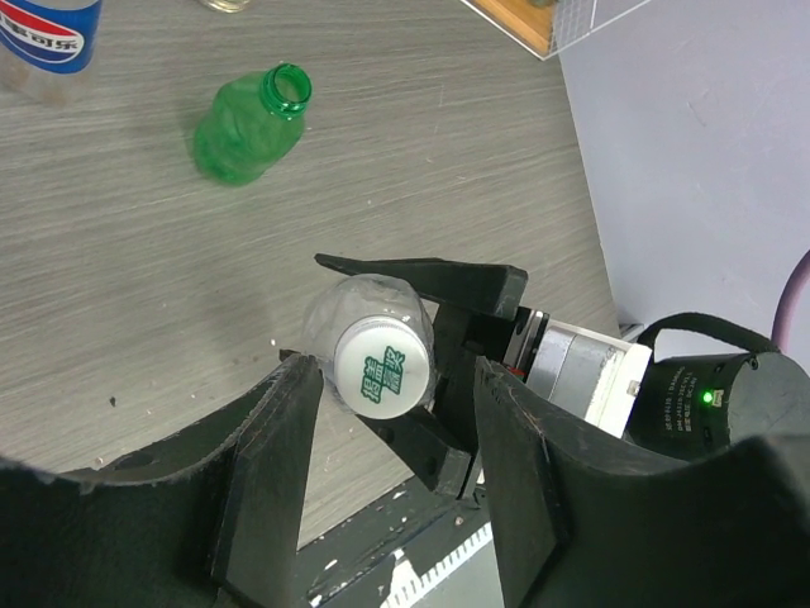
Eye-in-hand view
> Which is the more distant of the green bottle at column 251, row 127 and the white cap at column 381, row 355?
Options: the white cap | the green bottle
the green bottle
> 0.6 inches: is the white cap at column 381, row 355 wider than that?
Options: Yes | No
Yes
